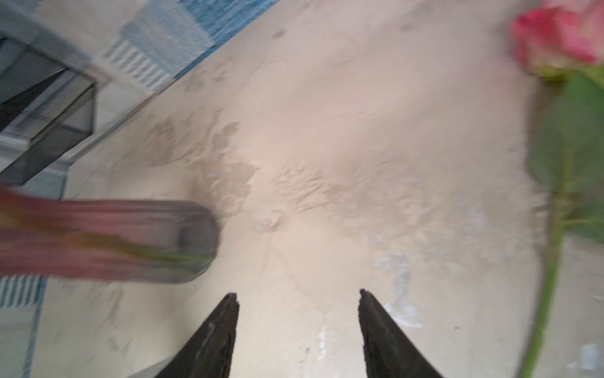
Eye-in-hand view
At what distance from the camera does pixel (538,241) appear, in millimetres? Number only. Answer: 161
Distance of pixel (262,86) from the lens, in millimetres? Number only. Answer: 334
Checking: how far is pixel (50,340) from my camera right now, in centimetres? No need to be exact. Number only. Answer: 45
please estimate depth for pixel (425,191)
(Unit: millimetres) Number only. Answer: 201
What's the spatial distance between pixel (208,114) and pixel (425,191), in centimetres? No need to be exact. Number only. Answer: 36
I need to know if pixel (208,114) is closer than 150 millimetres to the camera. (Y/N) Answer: N
